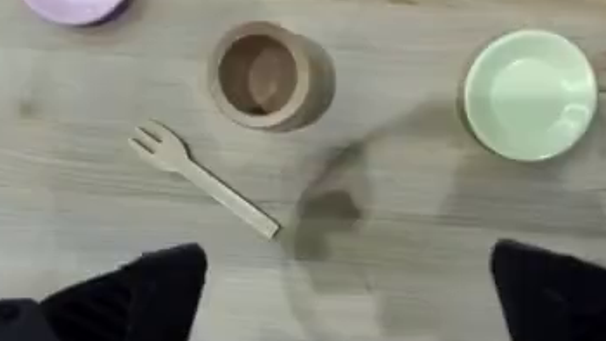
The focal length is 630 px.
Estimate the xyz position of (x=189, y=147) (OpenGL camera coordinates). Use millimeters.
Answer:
(-74, 14, -422)

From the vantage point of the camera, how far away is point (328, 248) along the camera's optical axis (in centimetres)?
41.2

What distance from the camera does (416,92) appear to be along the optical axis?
0.403 metres

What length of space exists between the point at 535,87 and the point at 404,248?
13.0 centimetres

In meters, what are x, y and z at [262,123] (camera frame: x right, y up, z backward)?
(-0.022, 0.026, -0.357)

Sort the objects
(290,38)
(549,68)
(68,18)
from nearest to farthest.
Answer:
1. (290,38)
2. (549,68)
3. (68,18)

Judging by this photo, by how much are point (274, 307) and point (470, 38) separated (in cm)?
21.4

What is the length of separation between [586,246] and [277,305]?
20.3cm

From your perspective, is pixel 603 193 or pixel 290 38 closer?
pixel 290 38

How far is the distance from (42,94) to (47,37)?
1.46 inches

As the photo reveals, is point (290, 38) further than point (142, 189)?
No

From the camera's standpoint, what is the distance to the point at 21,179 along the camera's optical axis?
1.428 ft

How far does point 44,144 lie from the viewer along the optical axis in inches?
17.05

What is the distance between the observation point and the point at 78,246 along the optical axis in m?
0.432

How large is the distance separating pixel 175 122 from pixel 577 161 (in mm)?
259

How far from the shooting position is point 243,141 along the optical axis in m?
0.417

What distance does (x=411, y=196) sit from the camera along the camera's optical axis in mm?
405

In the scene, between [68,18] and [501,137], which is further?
[68,18]

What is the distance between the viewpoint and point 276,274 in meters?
0.416

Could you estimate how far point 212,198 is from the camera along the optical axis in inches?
16.56

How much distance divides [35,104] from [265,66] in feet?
0.518

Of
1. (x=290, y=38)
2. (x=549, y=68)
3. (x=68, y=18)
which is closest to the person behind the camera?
(x=290, y=38)

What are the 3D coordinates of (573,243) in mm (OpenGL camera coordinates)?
(173, -46, -393)
